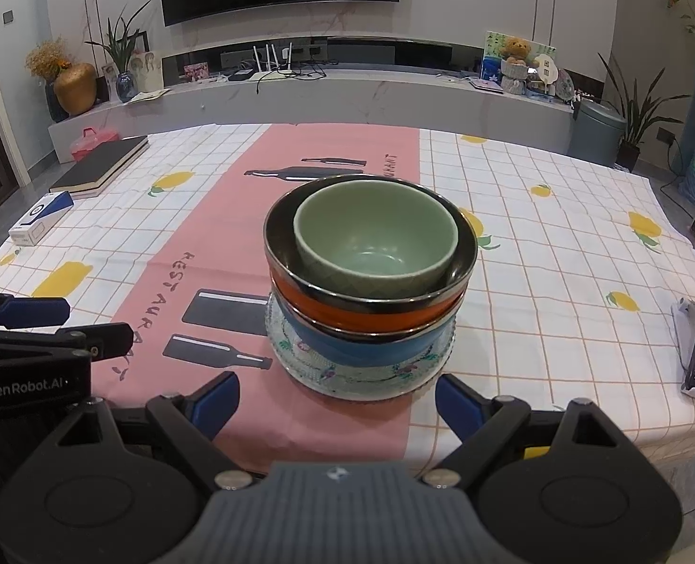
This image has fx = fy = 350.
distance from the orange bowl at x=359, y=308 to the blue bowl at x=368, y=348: 1.3 in
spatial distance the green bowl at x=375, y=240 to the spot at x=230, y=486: 8.0 in
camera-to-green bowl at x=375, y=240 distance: 9.5 in
